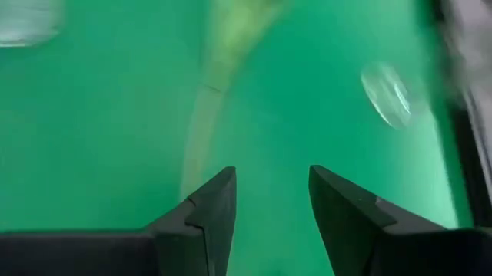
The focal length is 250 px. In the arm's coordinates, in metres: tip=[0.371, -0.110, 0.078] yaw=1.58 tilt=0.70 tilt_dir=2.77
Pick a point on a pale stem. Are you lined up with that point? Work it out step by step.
Pale stem: at (201, 131)
Going straight down, the gripper lands at: (226, 190)
Gap right in the image ≈ -0.021 m
Gap up in the image ≈ 0.042 m
Image right, in the arm's axes = (cos(yaw), sin(yaw)) = (cos(1.58), sin(1.58)) = (-0.009, 1.000)
Image up, in the arm's axes = (-sin(yaw), cos(yaw)) = (-1.000, -0.009)
Move = gap right × image right + gap up × image up = -0.021 × (-0.009, 1.000) + 0.042 × (-1.000, -0.009) = (-0.042, -0.021) m
Goal = tip + move = (0.371, -0.110) + (-0.042, -0.021) = (0.329, -0.131) m
Length of the move = √((-0.042)² + (-0.021)²) = 0.047 m
Lined up (within 0.02 m)? 0.047 ≥ 0.02, so no
